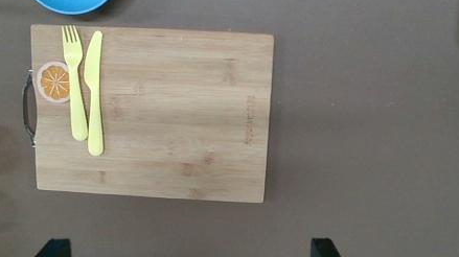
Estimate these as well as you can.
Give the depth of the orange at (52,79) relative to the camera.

54.5 cm

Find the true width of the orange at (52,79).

4.5 cm

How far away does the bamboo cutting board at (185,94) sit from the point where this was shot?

54.7 cm

